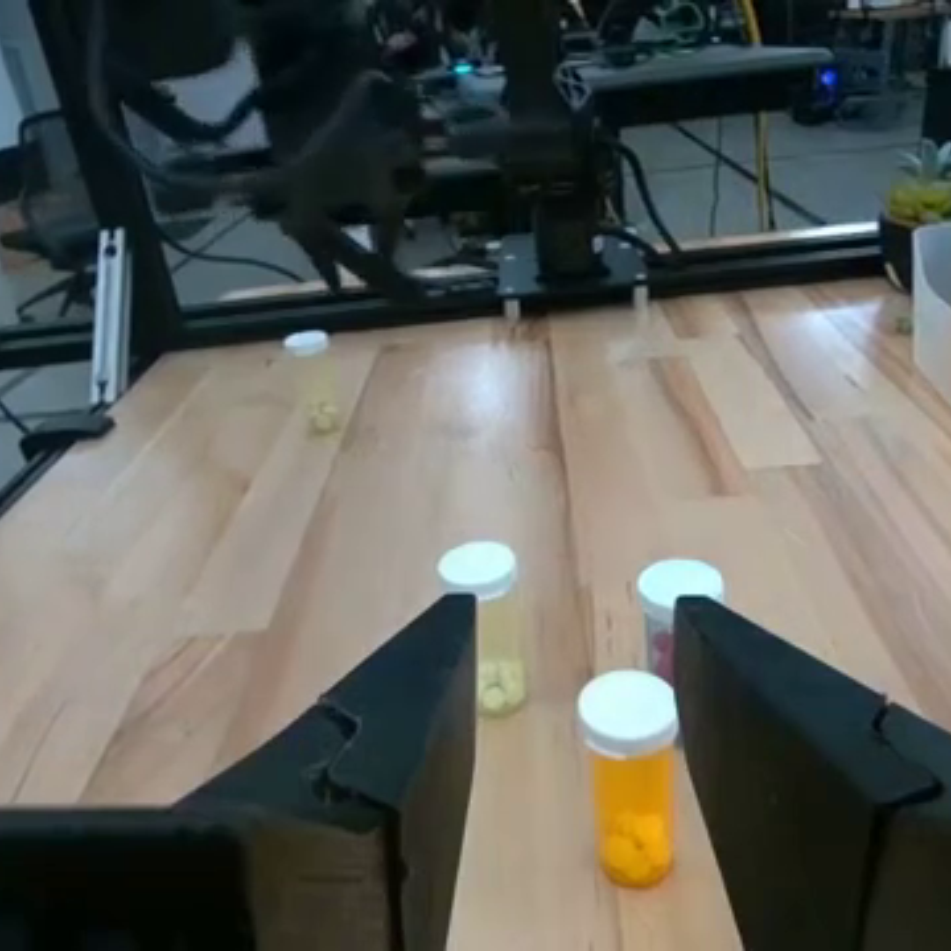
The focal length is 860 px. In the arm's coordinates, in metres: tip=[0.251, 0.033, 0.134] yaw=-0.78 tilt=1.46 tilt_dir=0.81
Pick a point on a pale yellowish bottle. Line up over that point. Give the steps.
Pale yellowish bottle: pixel (476, 566)
Where the gripper would land: below the image
Gap right in the image ≈ -0.032 m
Gap up in the image ≈ 0.158 m
Image right, in the arm's axes = (cos(yaw), sin(yaw)) = (cos(-0.78), sin(-0.78)) = (0.711, -0.703)
Image up, in the arm's axes = (-sin(yaw), cos(yaw)) = (0.703, 0.711)
Move = gap right × image right + gap up × image up = -0.032 × (0.711, -0.703) + 0.158 × (0.703, 0.711) = (0.088, 0.135) m
New position = tip + move = (0.251, 0.033) + (0.088, 0.135) = (0.339, 0.168) m
Distance to move = √(0.088² + 0.135²) = 0.161 m
Lined up already (within 0.02 m)? 0.161 ≥ 0.02, so no
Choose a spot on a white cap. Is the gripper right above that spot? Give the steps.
White cap: pixel (630, 722)
Where the gripper would land: below the image
Gap right in the image ≈ 0.011 m
Gap up in the image ≈ 0.080 m
Image right, in the arm's axes = (cos(yaw), sin(yaw)) = (cos(-0.78), sin(-0.78)) = (0.711, -0.703)
Image up, in the arm's axes = (-sin(yaw), cos(yaw)) = (0.703, 0.711)
Move = gap right × image right + gap up × image up = 0.011 × (0.711, -0.703) + 0.080 × (0.703, 0.711) = (0.064, 0.049) m
New position = tip + move = (0.251, 0.033) + (0.064, 0.049) = (0.315, 0.082) m
Distance to move = √(0.064² + 0.049²) = 0.081 m
Lined up (within 0.02 m)? 0.081 ≥ 0.02, so no
